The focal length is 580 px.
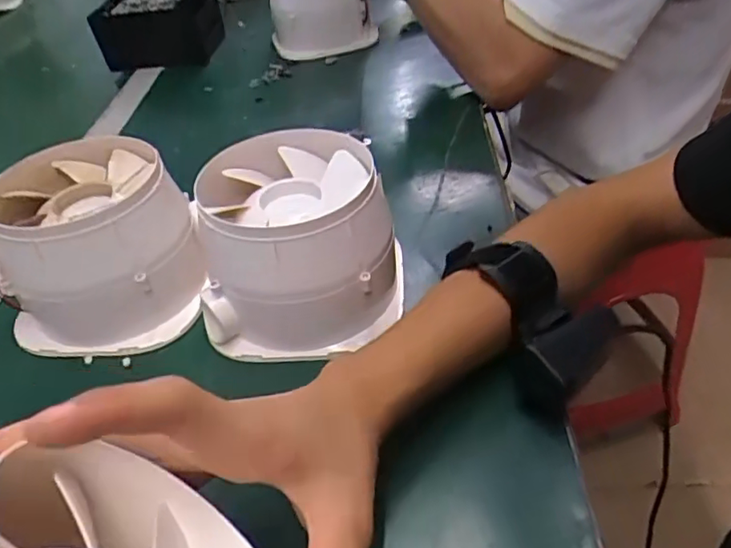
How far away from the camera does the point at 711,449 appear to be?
41.08 inches

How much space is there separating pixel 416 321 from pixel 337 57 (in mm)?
526

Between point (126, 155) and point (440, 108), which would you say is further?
point (440, 108)

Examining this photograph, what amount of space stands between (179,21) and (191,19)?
21 millimetres

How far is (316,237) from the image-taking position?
33.1 cm

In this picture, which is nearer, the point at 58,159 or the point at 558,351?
the point at 558,351

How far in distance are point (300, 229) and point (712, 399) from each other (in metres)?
1.02

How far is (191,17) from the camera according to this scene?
74.1 cm

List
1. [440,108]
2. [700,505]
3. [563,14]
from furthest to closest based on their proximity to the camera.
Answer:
[700,505], [440,108], [563,14]

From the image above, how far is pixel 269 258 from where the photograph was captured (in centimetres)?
33.3

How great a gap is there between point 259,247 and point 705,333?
100.3cm

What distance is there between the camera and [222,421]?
0.624 ft

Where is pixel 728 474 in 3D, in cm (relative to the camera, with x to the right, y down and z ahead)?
(63.9, 35.3, 102.1)

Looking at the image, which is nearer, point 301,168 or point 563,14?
point 301,168

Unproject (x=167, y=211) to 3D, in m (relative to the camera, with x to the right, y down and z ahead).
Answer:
(-0.134, -0.042, 0.391)

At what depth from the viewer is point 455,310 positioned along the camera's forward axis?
12.70 inches

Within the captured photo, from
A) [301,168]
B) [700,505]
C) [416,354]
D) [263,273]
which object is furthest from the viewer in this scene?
[700,505]

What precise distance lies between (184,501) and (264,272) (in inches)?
5.83

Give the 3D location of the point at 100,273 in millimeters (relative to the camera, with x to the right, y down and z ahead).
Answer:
(-165, 0, 362)

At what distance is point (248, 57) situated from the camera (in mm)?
756

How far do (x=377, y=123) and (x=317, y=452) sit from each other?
1.477ft

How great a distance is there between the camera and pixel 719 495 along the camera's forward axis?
1.02m

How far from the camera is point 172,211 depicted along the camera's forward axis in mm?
396
